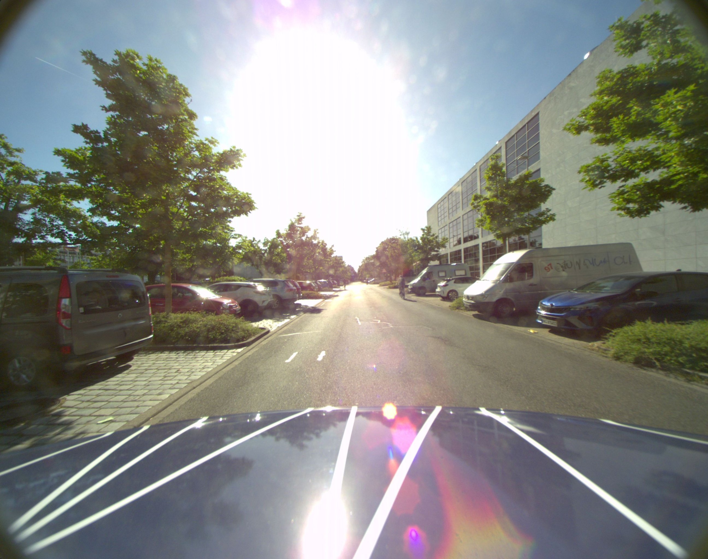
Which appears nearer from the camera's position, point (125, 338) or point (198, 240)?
point (125, 338)

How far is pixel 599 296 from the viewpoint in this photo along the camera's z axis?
5861 millimetres

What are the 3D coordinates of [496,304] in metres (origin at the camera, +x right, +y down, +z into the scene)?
(4.95, 0.77, 8.71)

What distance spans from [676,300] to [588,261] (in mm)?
3504

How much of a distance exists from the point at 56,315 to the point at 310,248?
16192 mm

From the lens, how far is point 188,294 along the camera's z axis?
8374 mm

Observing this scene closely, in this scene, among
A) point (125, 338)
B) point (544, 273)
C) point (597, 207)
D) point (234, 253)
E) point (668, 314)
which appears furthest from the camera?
point (234, 253)

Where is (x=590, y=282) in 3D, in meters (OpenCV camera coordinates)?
(6.46, 0.01, 6.84)

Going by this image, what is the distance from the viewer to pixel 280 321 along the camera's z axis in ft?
33.3

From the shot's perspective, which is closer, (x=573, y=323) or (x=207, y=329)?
(x=573, y=323)

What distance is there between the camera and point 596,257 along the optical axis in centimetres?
856

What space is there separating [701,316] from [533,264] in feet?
12.3

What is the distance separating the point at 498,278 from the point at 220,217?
9439 mm

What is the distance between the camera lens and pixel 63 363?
3.66m

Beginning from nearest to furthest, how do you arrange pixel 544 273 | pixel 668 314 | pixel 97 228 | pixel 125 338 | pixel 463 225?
pixel 125 338 < pixel 668 314 < pixel 544 273 < pixel 97 228 < pixel 463 225

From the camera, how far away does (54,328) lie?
3.61 metres

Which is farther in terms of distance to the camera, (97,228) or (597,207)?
(597,207)

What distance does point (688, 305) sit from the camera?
17.8ft

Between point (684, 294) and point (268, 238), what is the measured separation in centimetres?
4192

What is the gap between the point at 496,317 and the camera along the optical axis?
906cm

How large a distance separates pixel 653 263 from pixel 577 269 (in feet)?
30.0

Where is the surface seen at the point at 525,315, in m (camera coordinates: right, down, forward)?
(6.12, 1.20, 8.96)

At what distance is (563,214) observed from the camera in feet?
60.6
